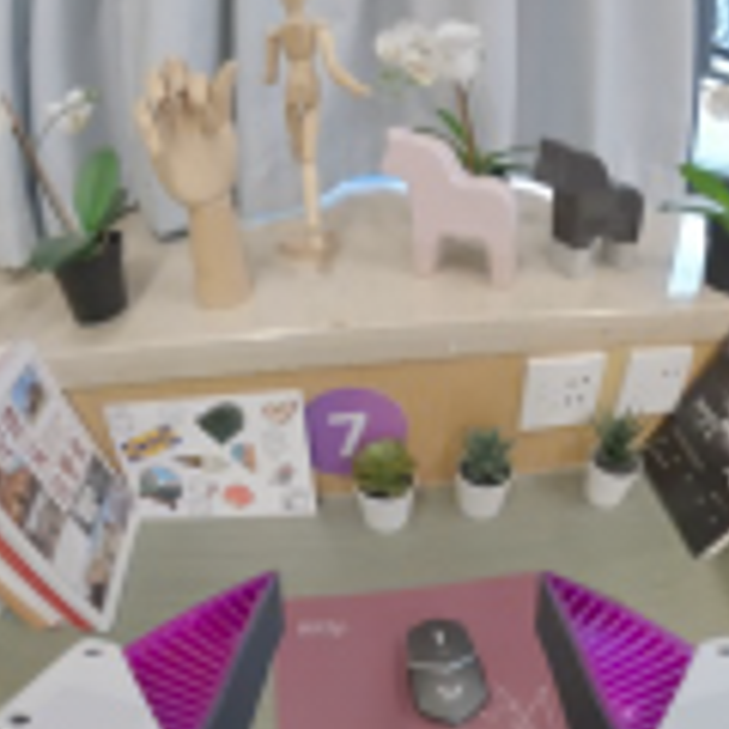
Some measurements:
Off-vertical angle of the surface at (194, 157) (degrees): 9
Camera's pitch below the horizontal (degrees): 34
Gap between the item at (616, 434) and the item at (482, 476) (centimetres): 9.5
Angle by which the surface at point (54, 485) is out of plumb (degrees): 13
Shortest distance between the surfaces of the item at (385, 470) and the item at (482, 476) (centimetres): 4.8
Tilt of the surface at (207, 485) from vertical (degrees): 9
